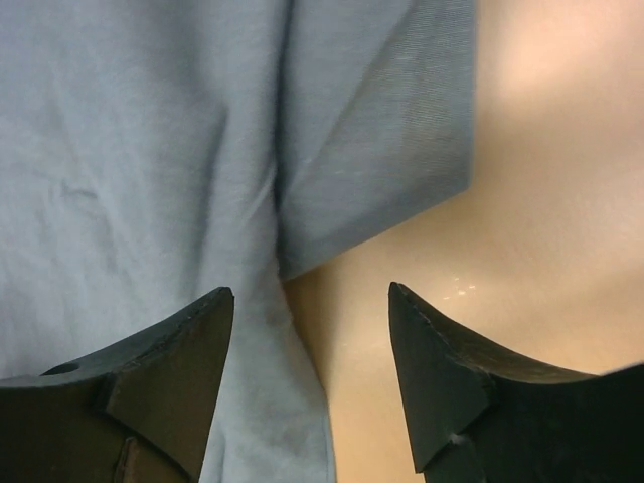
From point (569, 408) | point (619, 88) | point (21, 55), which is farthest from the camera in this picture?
point (21, 55)

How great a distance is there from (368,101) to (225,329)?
0.356ft

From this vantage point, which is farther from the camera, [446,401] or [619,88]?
[619,88]

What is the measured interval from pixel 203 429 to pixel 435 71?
0.491ft

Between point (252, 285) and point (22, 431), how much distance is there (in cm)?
14.4

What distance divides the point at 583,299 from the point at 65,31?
30.6 centimetres

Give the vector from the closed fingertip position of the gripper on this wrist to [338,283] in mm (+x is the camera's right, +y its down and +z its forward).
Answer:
(13, 1, 55)

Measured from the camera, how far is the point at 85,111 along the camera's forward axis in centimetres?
24.3

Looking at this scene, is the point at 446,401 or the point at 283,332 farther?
the point at 283,332

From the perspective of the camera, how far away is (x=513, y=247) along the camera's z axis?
0.544 feet

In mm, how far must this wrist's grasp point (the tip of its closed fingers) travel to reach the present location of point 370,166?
65

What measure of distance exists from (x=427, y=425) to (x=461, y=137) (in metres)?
0.11

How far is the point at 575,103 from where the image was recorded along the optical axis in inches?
5.64

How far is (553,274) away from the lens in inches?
6.40

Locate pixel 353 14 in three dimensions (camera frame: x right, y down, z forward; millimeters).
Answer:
(12, -93, 159)

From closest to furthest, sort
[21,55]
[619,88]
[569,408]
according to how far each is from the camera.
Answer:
1. [569,408]
2. [619,88]
3. [21,55]

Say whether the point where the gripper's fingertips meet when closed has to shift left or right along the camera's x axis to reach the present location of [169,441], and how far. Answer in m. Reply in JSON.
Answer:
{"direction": "left", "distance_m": 0.029}

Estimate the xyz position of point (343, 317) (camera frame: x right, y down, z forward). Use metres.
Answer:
(0.010, 0.038, 0.209)

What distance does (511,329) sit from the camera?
0.18m

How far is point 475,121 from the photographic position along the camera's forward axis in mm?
159

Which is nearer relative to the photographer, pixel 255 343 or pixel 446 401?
pixel 446 401

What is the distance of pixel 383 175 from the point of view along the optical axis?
0.576 ft

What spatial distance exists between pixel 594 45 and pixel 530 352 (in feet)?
0.41

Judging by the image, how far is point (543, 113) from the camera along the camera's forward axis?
148 mm

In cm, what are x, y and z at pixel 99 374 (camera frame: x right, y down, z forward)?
(-4.0, 2.3, 7.0)

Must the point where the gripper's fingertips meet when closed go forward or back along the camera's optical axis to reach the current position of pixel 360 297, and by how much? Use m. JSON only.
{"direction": "forward", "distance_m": 0.053}

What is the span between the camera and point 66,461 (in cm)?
5.7
